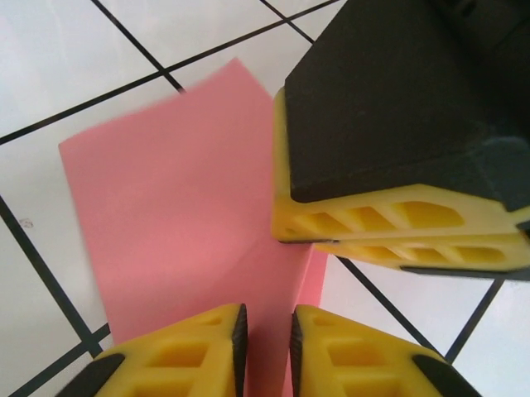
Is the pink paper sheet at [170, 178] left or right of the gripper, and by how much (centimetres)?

left by 4.5 cm

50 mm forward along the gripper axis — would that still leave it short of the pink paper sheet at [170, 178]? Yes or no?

yes

